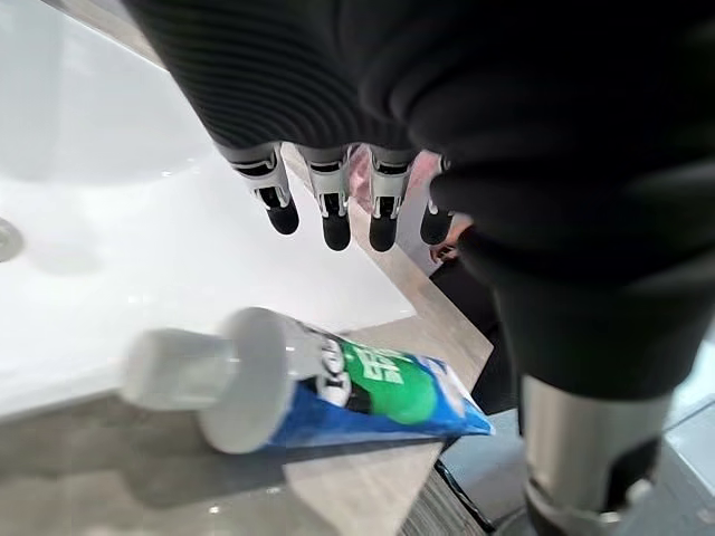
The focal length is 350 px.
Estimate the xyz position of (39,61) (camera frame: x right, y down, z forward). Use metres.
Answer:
(-0.237, -0.169, 0.254)

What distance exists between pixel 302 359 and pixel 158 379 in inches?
1.76

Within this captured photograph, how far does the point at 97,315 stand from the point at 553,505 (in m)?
0.170

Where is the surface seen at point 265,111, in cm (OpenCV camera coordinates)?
(-2.2, -4.1, 8.0)

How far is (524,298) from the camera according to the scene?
0.060 m

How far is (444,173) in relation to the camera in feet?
0.234

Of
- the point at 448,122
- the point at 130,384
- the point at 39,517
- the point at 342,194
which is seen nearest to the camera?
the point at 448,122

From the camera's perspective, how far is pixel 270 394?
11.8 cm

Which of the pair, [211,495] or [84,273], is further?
[84,273]

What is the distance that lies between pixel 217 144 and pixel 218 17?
0.148 ft

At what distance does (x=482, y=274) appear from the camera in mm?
65

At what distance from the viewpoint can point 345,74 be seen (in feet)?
0.213

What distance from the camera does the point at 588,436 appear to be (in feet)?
0.230

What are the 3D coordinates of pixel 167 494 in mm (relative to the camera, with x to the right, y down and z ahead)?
(-55, 58, 100)

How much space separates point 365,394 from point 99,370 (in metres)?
0.097

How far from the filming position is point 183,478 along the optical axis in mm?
106

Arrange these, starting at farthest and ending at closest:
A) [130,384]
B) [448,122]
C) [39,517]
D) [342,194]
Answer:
1. [342,194]
2. [130,384]
3. [39,517]
4. [448,122]

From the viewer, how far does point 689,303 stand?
0.169 ft

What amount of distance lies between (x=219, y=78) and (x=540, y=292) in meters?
0.073

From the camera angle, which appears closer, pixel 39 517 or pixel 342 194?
pixel 39 517

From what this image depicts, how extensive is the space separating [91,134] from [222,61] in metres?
0.321

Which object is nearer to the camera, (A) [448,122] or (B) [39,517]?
(A) [448,122]

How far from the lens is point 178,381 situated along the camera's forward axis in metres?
0.108
